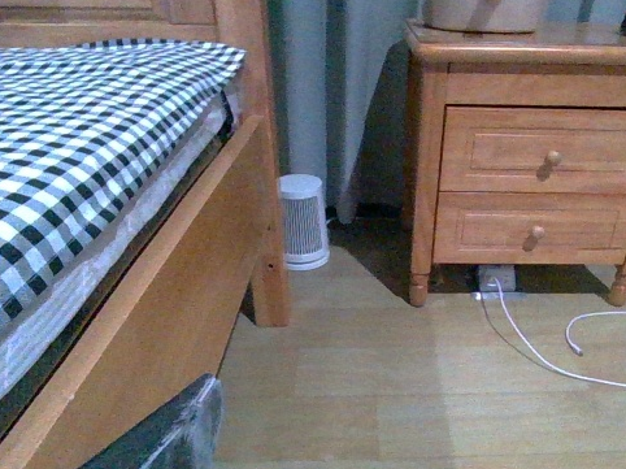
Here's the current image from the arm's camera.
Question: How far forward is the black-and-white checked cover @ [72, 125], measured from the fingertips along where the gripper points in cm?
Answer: 33.6 cm.

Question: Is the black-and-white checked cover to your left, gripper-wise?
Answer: Yes.

